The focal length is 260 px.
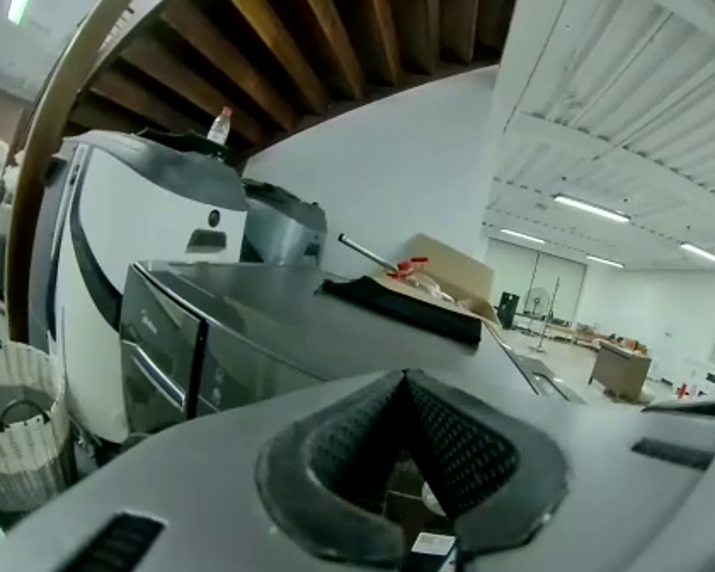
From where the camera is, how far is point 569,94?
122.7cm

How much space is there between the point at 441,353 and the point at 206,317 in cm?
29.6

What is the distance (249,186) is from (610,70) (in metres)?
2.390

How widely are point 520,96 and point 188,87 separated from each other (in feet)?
7.298

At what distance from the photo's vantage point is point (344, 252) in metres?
1.635

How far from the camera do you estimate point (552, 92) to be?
1.299 meters

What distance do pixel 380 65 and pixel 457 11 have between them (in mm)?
568

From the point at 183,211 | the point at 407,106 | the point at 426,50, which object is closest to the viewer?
the point at 183,211

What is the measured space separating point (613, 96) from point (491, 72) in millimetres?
1008

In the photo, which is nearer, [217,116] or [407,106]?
[217,116]

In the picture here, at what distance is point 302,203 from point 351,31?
1008 millimetres

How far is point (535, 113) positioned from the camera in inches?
64.46

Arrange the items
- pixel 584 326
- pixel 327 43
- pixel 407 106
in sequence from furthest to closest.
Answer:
1. pixel 584 326
2. pixel 407 106
3. pixel 327 43

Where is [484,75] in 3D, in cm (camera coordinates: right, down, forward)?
(85.0, -146.2, 128.7)

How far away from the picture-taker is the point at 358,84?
4.511 feet

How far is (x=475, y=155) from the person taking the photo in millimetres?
1425

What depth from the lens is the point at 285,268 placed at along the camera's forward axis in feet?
2.267

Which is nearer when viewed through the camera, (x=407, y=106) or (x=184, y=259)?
(x=184, y=259)

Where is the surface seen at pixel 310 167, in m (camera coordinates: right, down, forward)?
(-0.351, -0.824, 1.705)

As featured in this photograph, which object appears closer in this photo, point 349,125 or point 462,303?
point 462,303

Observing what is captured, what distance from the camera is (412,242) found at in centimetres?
159.8

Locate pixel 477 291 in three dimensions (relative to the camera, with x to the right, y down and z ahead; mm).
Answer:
(695, 49, 1404)

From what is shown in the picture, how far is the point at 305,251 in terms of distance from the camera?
135.4cm
